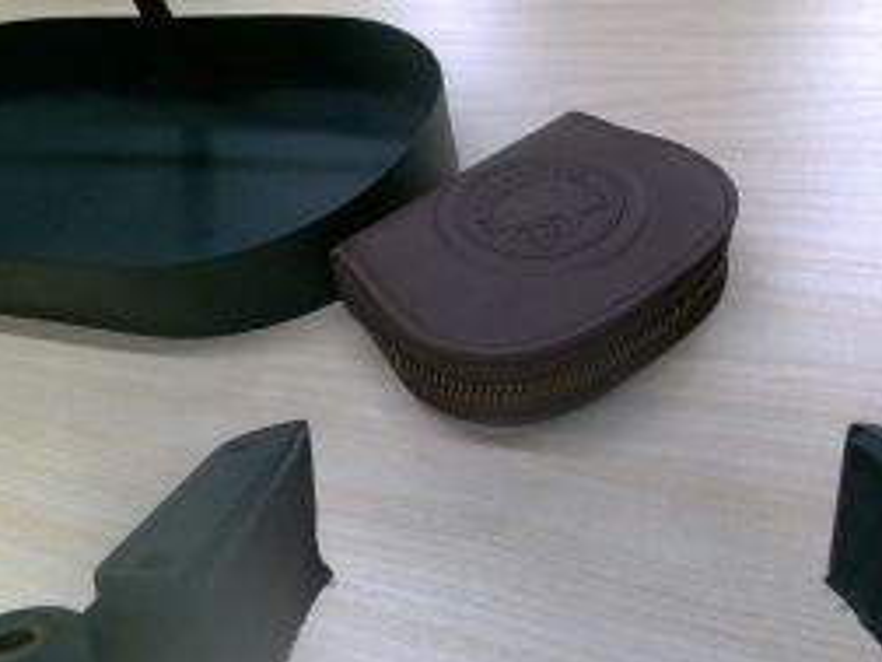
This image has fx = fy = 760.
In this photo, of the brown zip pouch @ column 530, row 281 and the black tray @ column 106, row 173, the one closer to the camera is the brown zip pouch.
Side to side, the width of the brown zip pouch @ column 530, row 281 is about 10.8 cm.
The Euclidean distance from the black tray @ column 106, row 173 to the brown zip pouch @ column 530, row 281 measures 21.4 cm.
